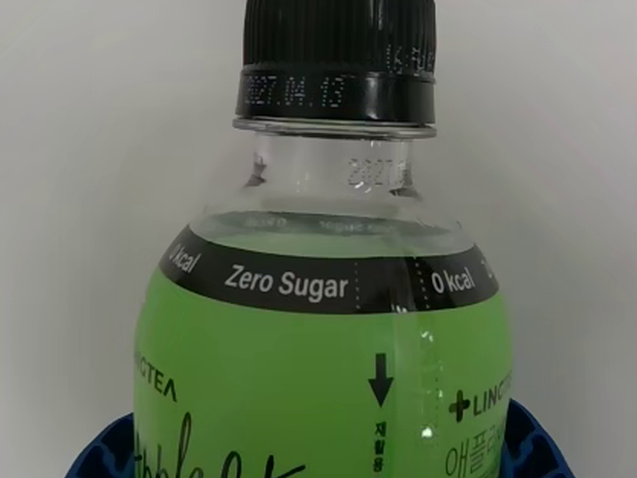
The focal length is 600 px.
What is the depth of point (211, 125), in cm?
14.7
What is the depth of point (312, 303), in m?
0.085
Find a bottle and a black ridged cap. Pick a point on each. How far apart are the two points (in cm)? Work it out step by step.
Bottle: at (323, 396), depth ≈ 8.3 cm
Black ridged cap: at (300, 46), depth ≈ 9.7 cm
Difference across the image ≈ 5.2 cm
Depth difference = 9.7 - 8.3 = 1.4 cm
Straight-line distance = √(difference across the image² + depth difference²) = √(5.2² + 1.4²) = 5.4 cm
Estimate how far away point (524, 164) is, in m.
0.134
